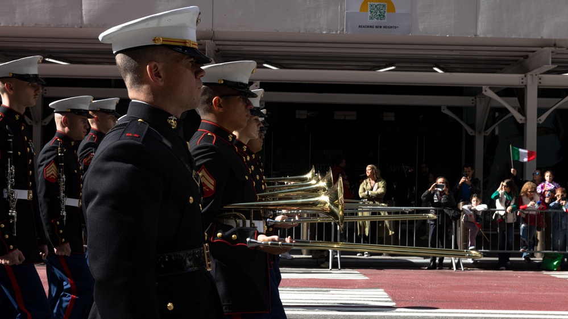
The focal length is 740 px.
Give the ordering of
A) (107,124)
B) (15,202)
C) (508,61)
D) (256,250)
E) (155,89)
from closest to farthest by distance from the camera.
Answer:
(155,89) < (256,250) < (15,202) < (107,124) < (508,61)

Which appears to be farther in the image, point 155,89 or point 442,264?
point 442,264

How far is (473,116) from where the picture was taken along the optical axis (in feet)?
63.6

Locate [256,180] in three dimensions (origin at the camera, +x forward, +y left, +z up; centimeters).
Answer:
(443, 17, -13)

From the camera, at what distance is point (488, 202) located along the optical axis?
20.2 metres

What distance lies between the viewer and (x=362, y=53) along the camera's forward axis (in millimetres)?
15602

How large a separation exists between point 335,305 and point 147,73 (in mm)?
6307

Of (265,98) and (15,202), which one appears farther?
(265,98)

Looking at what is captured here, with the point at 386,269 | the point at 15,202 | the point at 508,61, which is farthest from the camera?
the point at 508,61

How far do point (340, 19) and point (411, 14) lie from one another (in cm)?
133

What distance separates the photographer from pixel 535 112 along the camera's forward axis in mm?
15352

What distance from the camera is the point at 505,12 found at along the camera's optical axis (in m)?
14.0

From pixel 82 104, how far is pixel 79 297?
5.94ft

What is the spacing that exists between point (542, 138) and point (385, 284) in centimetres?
1076

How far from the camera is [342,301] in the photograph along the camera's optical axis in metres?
8.87

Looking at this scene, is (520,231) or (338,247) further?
(520,231)

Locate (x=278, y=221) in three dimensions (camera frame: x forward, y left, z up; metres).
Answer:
(4.42, 0.03, -0.37)

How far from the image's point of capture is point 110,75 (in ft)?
48.4

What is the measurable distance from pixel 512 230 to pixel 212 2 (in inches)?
273

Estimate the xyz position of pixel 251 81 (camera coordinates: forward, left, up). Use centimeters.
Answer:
(1531, 67, 161)

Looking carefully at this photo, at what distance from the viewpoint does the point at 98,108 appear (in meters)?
7.64

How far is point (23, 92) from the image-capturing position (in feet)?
18.0

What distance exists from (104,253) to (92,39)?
13.0 metres
